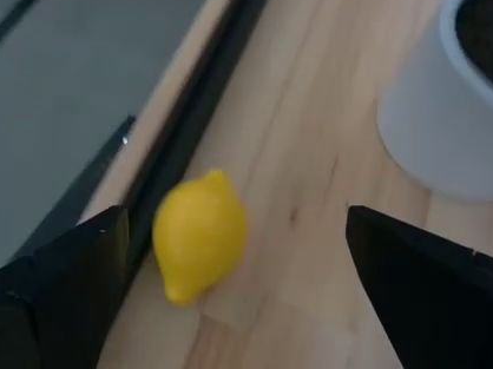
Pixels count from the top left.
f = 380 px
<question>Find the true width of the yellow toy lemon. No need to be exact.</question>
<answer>5 centimeters.</answer>
